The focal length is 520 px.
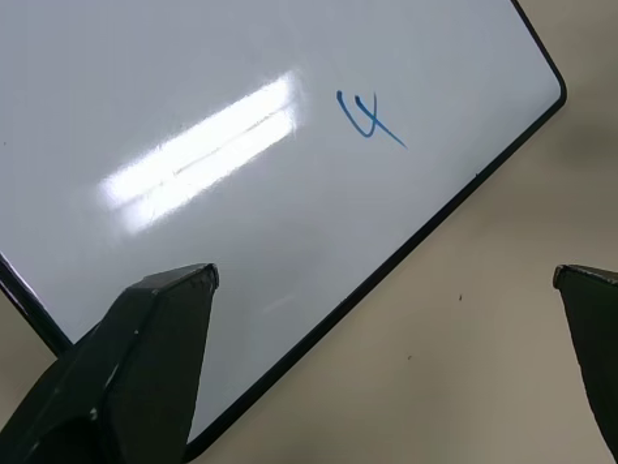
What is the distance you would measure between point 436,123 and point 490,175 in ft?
0.125

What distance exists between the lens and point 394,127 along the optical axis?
224 mm

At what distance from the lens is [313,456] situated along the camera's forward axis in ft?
0.535

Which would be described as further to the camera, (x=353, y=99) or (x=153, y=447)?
(x=353, y=99)

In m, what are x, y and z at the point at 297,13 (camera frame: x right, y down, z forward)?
(-0.004, -0.091, 0.215)

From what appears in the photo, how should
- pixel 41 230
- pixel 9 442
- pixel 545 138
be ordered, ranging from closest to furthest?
pixel 9 442, pixel 41 230, pixel 545 138

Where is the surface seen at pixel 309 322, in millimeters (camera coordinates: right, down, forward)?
(0, 33, 185)

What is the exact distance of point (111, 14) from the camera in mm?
180

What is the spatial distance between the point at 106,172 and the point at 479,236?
0.154 metres

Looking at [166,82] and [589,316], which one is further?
[166,82]

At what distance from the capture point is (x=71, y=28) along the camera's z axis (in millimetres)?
173

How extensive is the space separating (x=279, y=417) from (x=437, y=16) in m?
0.204

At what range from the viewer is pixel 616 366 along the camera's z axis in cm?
7.9

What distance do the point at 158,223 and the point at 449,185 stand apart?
129 millimetres

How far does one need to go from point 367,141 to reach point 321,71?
1.36 inches

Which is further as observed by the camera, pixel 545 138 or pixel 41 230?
pixel 545 138

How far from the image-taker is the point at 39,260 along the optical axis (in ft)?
0.505

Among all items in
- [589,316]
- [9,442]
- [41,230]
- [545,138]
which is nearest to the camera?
[9,442]

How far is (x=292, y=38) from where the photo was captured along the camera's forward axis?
0.211 m

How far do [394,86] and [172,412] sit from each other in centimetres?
18.7

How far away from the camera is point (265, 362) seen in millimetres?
175

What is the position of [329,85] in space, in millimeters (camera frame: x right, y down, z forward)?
(9, -61, 214)

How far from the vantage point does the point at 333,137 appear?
20.8cm
